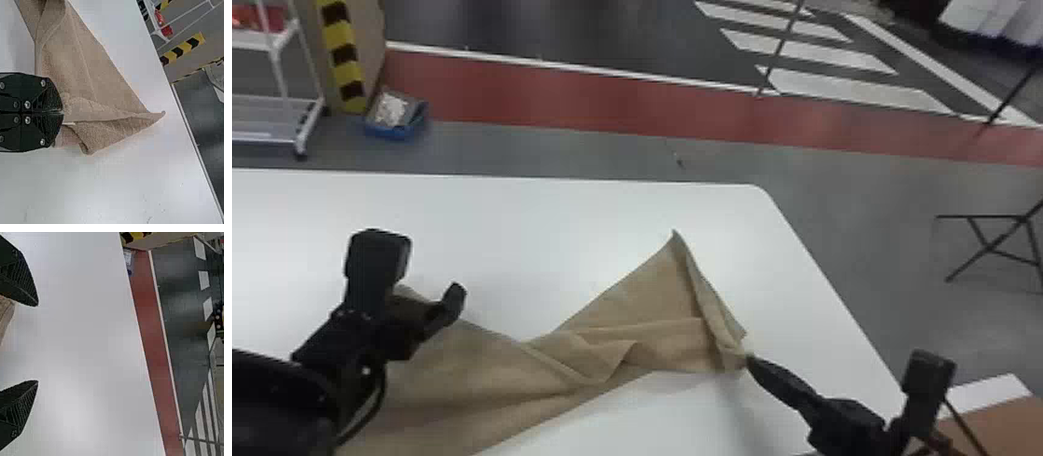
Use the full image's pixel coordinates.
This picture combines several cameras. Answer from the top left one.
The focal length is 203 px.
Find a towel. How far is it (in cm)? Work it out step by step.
Location: (84, 78)
Edges: (23, 18), (125, 137)
Apparent span = √((125 - 23)² + (137 - 18)²) = 157 px
True span ≈ 25.9 cm
Depth = focal length · true span / apparent span = 203 · 25.9 / 157 = 33.5 cm
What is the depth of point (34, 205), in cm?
21.9
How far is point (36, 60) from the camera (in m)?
0.301
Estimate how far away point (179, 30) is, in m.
2.253
